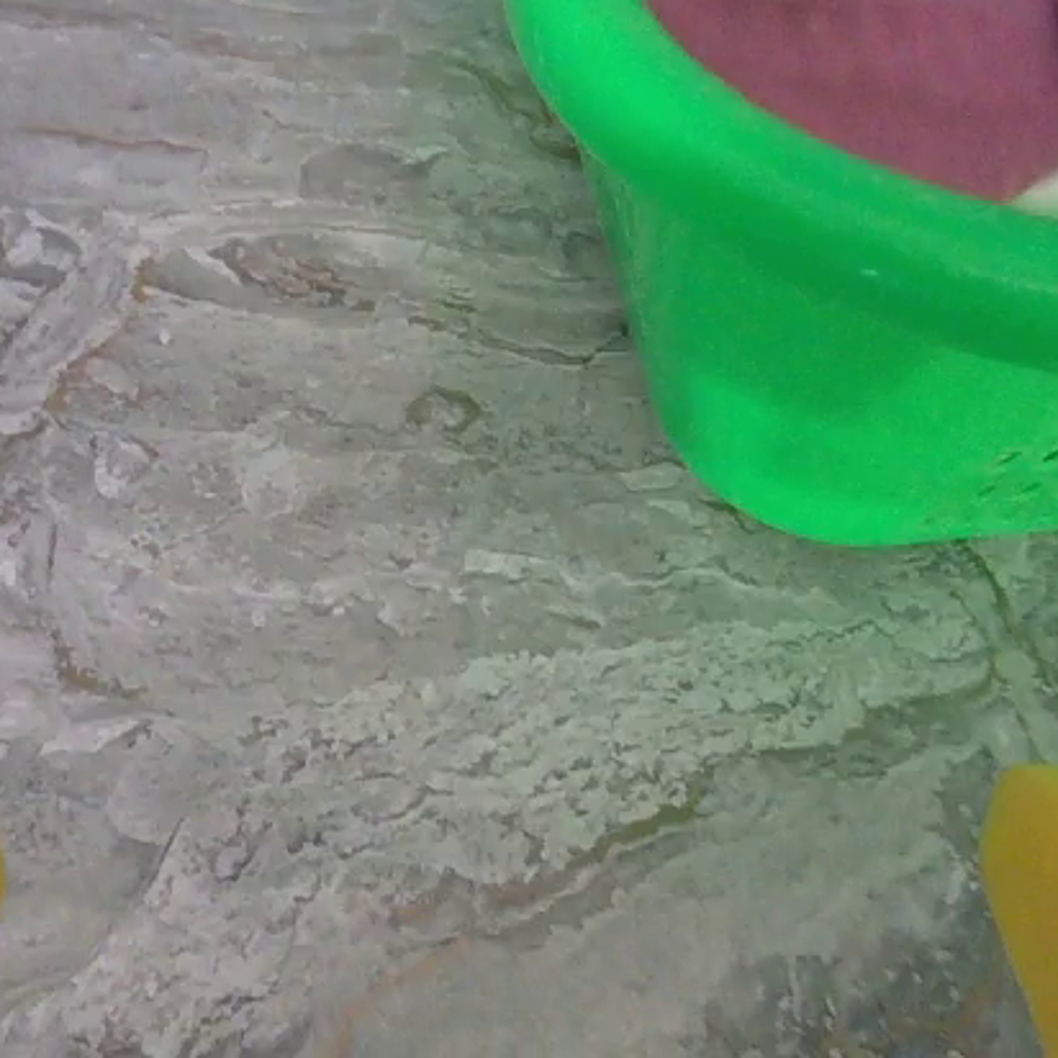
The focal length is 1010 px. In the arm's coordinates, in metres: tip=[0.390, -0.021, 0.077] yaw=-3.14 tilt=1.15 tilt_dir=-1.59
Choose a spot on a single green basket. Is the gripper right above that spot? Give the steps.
Single green basket: at (812, 340)
Where the gripper would land: (479, 976)
Gap right in the image ≈ 0.041 m
Gap up in the image ≈ 0.058 m
Image right, in the arm's axes = (cos(yaw), sin(yaw)) = (cos(-3.14), sin(-3.14)) = (-1.000, -0.002)
Image up, in the arm's axes = (-sin(yaw), cos(yaw)) = (0.002, -1.000)
Move = gap right · image right + gap up · image up = 0.041 · (-1.000, -0.002) + 0.058 · (0.002, -1.000) = (-0.041, -0.058) m
Target = tip + move = (0.390, -0.021) + (-0.041, -0.058) = (0.349, -0.079) m
Distance to move = √((-0.041)² + (-0.058)²) = 0.071 m
Lined up (within 0.02 m)? 0.071 ≥ 0.02, so no
